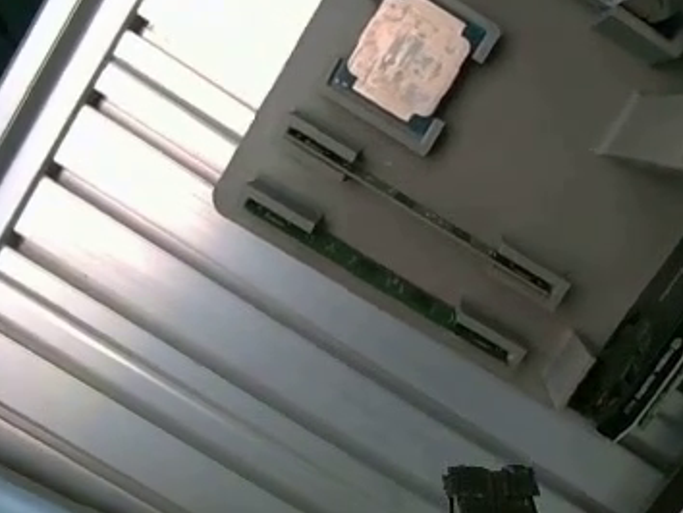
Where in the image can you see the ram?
(429,215)

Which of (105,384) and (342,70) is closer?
(342,70)

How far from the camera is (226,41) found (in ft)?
1.17

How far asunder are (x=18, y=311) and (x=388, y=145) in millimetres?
201

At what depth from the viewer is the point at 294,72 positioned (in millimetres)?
346

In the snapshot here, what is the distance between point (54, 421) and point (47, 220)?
4.01 inches

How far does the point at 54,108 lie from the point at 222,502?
210mm

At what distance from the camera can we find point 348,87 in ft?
1.09

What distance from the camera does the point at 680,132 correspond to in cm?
25.4

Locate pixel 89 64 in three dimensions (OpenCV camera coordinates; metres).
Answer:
(-0.115, -0.089, 0.366)

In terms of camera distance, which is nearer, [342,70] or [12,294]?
[342,70]

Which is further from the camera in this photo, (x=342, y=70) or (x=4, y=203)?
(x=4, y=203)

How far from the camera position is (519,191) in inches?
13.44

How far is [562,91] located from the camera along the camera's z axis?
0.33m

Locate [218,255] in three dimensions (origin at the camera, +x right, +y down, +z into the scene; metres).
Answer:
(-0.057, 0.000, 0.375)

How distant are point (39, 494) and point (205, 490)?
0.251 feet

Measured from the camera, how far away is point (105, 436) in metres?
0.40

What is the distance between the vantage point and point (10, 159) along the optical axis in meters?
0.38
